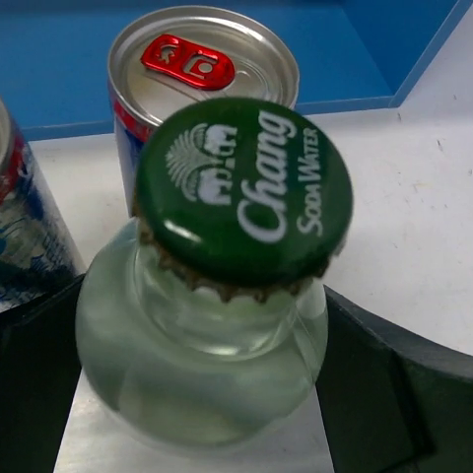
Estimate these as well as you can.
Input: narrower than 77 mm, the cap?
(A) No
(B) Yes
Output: B
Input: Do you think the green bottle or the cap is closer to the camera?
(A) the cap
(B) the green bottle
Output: A
